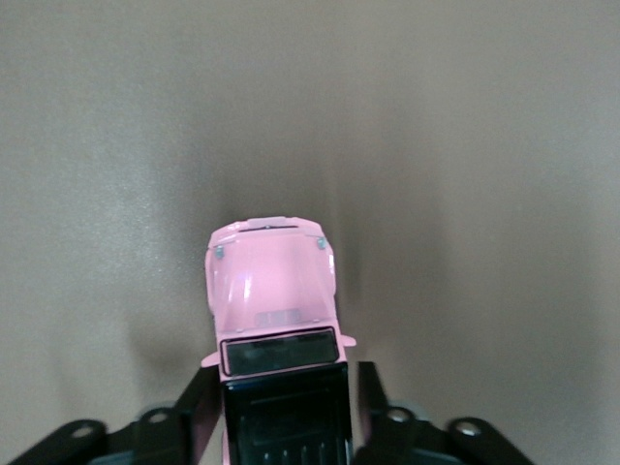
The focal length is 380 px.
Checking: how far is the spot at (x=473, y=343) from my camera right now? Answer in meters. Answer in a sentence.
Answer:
The spot at (x=473, y=343) sits 0.192m from the camera.
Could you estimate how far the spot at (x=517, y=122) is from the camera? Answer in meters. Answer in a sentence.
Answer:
The camera depth at the spot at (x=517, y=122) is 0.192m.
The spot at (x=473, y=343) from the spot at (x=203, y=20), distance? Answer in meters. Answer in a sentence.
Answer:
The spot at (x=473, y=343) and the spot at (x=203, y=20) sit about 0.199m from each other.
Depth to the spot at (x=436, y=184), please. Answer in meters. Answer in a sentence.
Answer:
From the viewpoint of this photo, the spot at (x=436, y=184) is 0.184m away.
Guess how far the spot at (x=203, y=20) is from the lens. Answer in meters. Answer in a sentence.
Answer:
From where the picture was taken, the spot at (x=203, y=20) is about 0.159m away.
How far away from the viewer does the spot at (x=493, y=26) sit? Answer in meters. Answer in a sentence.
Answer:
Relative to the camera, the spot at (x=493, y=26) sits at a depth of 0.187m.
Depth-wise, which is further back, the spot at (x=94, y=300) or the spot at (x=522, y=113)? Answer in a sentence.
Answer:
Ranking the spot at (x=94, y=300) and the spot at (x=522, y=113) by depth, the farther comes out as the spot at (x=522, y=113).
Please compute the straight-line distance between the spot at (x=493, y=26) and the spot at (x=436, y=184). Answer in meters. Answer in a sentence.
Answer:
Taking depth into account, the spot at (x=493, y=26) and the spot at (x=436, y=184) are 0.085m apart.
